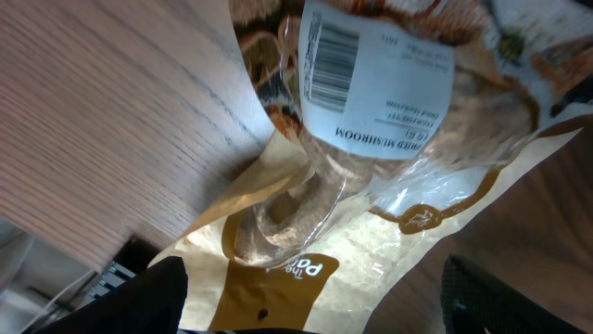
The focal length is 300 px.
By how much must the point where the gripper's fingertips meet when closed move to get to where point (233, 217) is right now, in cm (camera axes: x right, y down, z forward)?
(-3.0, -1.0, 4.6)

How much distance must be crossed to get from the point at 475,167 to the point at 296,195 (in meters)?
0.079

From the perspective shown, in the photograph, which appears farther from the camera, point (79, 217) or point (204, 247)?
point (79, 217)

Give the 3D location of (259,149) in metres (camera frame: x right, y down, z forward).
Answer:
(-0.021, -0.009, 0.160)

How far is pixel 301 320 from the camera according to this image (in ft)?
0.682

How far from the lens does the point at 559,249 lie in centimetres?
17.2

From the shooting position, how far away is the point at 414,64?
0.088 m

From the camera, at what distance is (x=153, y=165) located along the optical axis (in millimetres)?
173

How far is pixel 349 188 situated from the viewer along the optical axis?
110 millimetres

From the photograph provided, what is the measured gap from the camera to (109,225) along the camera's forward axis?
8.09 inches

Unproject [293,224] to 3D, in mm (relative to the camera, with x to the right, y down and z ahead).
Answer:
(-3, 24, 127)

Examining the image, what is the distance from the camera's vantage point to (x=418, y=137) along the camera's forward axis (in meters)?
0.094

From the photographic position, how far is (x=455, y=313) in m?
0.070

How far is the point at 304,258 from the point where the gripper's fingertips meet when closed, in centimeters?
9.6

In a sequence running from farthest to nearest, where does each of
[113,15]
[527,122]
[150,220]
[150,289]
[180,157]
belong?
1. [150,220]
2. [180,157]
3. [113,15]
4. [527,122]
5. [150,289]

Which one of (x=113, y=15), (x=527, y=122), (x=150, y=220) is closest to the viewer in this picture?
(x=527, y=122)

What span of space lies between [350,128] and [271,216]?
0.062 metres

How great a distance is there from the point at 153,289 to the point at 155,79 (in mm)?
105

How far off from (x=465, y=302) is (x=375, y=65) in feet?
0.210

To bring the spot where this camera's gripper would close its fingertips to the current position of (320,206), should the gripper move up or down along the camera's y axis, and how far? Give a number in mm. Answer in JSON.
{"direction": "up", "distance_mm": 18}

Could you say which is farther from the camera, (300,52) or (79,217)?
(79,217)

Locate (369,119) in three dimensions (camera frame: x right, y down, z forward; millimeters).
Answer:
(21, -14, 89)

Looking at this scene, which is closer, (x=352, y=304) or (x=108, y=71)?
(x=108, y=71)

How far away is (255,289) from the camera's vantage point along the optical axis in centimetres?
18.8

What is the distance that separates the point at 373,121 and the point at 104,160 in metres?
0.162

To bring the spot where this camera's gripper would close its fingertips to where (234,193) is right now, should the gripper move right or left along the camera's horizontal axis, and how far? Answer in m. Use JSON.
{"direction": "left", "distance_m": 0.030}

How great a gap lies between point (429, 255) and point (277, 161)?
113 mm
